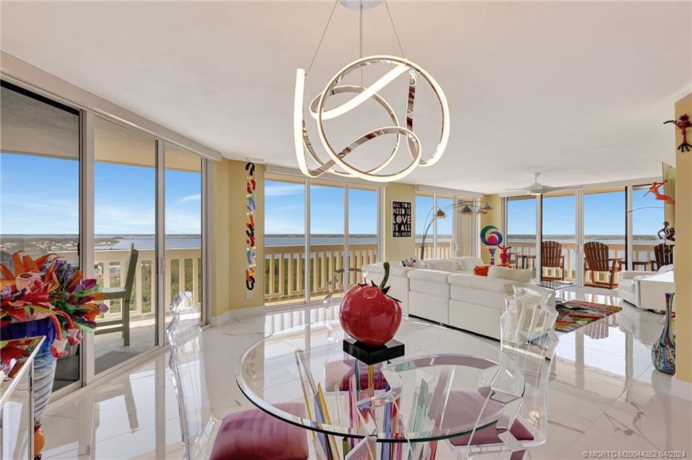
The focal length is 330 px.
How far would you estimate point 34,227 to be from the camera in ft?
7.61

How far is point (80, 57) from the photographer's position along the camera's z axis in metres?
1.98

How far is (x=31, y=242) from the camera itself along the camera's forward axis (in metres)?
2.29

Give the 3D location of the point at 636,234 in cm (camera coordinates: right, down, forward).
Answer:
(577, 9, 662)

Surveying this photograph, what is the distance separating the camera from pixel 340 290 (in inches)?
245

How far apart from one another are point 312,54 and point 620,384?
3448 mm

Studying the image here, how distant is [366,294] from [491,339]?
10.4 ft

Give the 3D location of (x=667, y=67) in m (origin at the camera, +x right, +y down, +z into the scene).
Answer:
(1.98, -1.00, 2.05)

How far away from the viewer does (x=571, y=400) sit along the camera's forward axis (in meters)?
2.51

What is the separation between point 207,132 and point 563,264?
311 inches

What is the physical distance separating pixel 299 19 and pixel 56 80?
1.86m

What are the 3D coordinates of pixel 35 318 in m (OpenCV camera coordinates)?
(-1.24, 0.35, 1.33)

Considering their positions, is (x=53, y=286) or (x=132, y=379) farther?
(x=132, y=379)

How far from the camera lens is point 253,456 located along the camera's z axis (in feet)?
4.31

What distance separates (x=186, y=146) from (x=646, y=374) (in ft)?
16.3

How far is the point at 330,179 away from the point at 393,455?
15.0ft

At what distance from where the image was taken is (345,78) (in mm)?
2232

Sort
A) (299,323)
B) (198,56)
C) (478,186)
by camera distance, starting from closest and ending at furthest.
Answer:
(198,56) → (299,323) → (478,186)

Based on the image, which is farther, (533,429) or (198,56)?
(198,56)

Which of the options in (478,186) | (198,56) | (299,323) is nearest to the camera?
(198,56)

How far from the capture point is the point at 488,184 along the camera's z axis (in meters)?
7.21

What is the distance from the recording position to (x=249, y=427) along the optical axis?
4.86 feet

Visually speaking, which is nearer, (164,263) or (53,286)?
(53,286)
